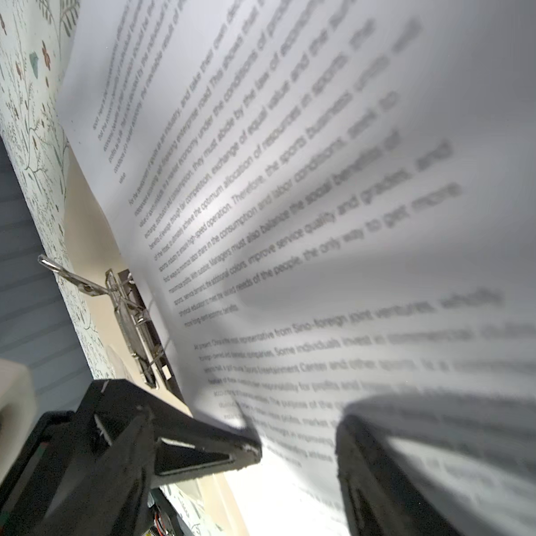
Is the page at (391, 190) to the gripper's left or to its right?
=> Right
